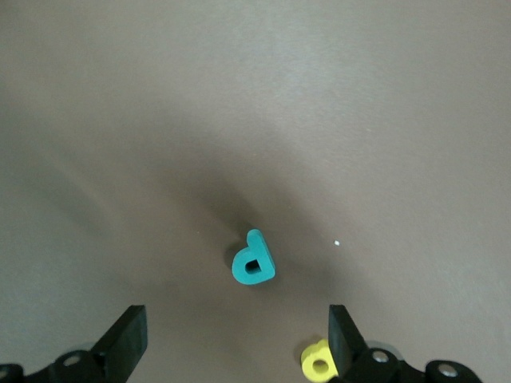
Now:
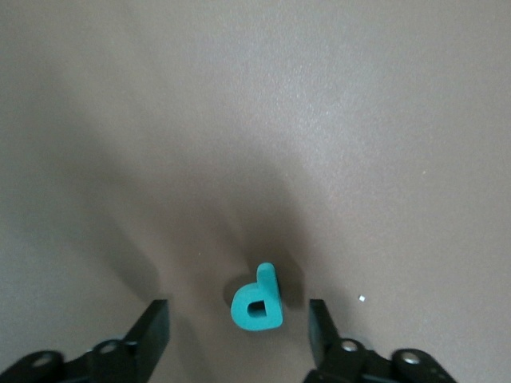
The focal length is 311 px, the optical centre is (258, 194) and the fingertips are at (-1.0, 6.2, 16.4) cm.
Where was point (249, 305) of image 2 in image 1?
[245, 265]
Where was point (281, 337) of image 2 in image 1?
[278, 286]
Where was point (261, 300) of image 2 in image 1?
[254, 259]
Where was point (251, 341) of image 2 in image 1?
[254, 293]
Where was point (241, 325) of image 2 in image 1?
[242, 282]
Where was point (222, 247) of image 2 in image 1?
[215, 223]
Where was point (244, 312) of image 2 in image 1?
[243, 271]
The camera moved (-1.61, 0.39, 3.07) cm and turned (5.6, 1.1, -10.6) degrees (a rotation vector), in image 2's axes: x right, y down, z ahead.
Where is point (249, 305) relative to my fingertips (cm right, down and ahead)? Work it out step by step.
Same point in image 1: (245, 265)
Lens distortion: small
Without the rotation = (245, 265) rotated by (-5.6, -1.1, 10.6) degrees = (223, 293)
Shift in x = 223 - 249 = -26 px
Pixels from centre = 223 - 258 = -35 px
Depth = (focal length * move right - pixels from centre * move ahead) / shift = (311 * (-1.61) - (-35) * 3.07) / (-26) = (-500.71 - (-107.45)) / (-26) = -393.26 / (-26) = 15.1 cm
Right of the camera = (x - centre x) * depth / focal length = (249 - 258) * 15.1 / 311 = -0.4 cm
Down from the camera = (y - centre y) * depth / focal length = (305 - 194) * 15.1 / 311 = 5.4 cm
From the fingertips = (right, down, depth) - fingertips = (-0.4, 5.4, 15.1) - (-1.0, 6.2, 16.4) = (0.6, -0.8, -1.3) cm
Would the fingertips close on that exact spot? yes
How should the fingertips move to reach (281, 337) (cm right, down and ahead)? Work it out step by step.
Same point in image 1: (278, 286)
Lens distortion: small
Without the rotation = (278, 286) rotated by (-5.6, -1.1, 10.6) degrees = (252, 322)
Shift in x = 252 - 281 = -29 px
Pixels from centre = 252 - 258 = -6 px
Depth = (focal length * move right - pixels from centre * move ahead) / shift = (311 * (-1.61) - (-6) * 3.07) / (-29) = (-500.71 - (-18.42)) / (-29) = -482.29 / (-29) = 16.6 cm
Right of the camera = (x - centre x) * depth / focal length = (281 - 258) * 16.6 / 311 = 1.2 cm
Down from the camera = (y - centre y) * depth / focal length = (337 - 194) * 16.6 / 311 = 7.6 cm
From the fingertips = (right, down, depth) - fingertips = (1.2, 7.6, 16.6) - (-1.0, 6.2, 16.4) = (2.2, 1.4, 0.2) cm
Would the fingertips close on that exact spot? maybe
